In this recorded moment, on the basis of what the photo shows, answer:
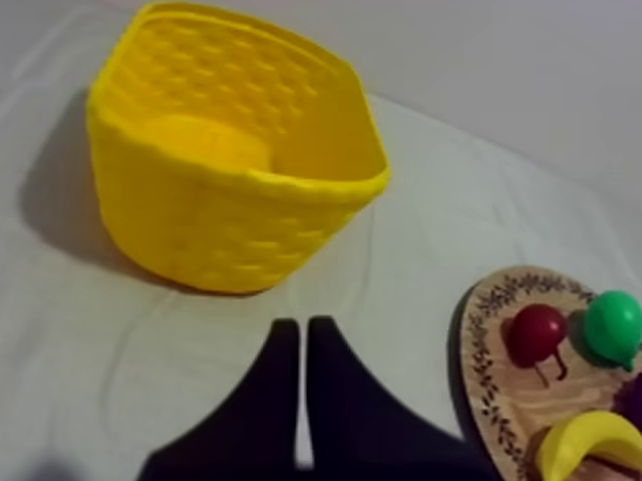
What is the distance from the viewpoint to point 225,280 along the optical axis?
348mm

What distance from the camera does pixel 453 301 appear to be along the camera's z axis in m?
0.464

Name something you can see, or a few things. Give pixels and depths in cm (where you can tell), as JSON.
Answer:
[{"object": "basket", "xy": [232, 158]}, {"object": "board", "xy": [494, 378], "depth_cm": 39.8}, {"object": "banana", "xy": [588, 443], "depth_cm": 34.4}]

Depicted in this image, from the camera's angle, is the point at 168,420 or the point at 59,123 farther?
the point at 59,123

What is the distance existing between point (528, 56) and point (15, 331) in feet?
2.290

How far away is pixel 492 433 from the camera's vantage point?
0.352 meters

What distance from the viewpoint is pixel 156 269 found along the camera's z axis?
0.341 meters

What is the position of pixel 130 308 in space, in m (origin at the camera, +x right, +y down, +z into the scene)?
(-0.125, 0.045, 0.328)

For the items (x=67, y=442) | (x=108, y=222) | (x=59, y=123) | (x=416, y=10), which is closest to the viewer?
(x=67, y=442)

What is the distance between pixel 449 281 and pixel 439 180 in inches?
6.94

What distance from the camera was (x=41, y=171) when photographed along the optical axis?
38.6 cm

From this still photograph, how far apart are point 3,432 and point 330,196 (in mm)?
228

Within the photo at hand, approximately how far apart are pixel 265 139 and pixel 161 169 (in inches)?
9.22

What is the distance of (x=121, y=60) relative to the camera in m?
0.347

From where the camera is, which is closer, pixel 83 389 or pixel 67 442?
pixel 67 442

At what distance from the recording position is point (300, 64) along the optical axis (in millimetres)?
461

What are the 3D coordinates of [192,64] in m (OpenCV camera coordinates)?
(-0.115, -0.160, 0.451)

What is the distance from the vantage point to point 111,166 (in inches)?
11.39
